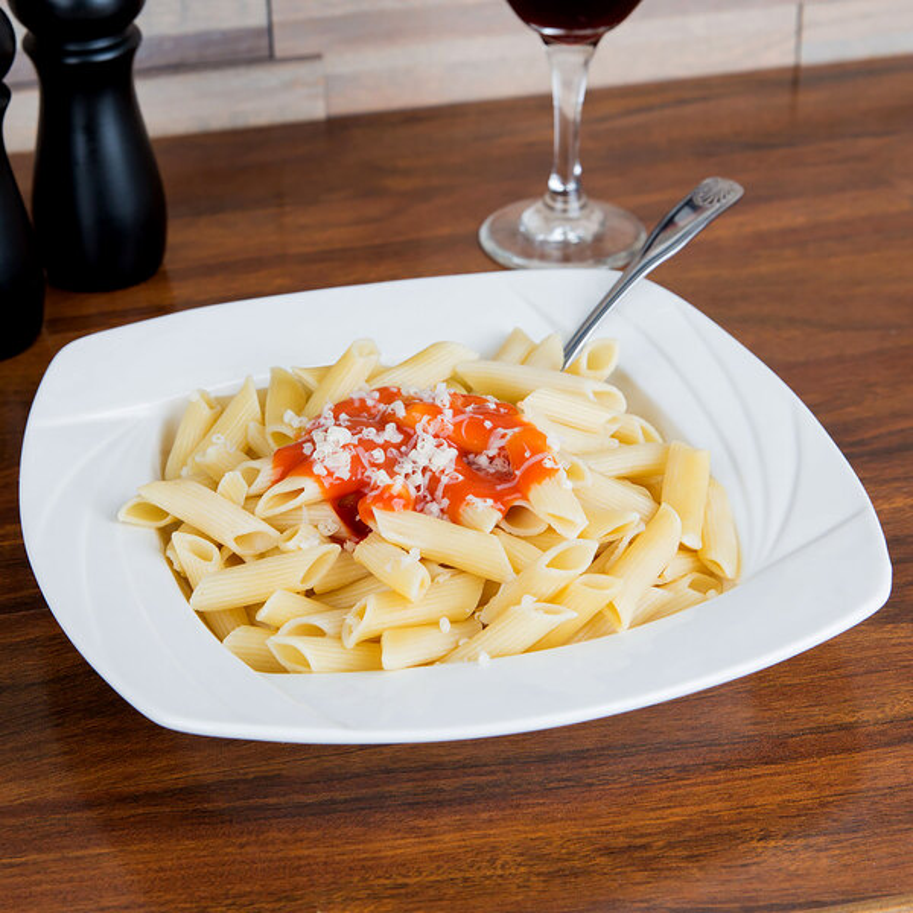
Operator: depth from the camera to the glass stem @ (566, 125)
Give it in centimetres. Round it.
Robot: Close to 78 cm.
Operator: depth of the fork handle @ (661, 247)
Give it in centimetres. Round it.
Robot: Close to 71 cm.
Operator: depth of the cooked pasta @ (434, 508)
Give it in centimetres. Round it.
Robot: Close to 58 cm.
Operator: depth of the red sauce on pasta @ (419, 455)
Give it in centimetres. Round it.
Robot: Close to 58 cm.
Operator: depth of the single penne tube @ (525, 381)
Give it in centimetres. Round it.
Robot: Close to 64 cm.
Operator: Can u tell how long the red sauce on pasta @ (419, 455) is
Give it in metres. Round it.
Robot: Estimated 0.08 m.
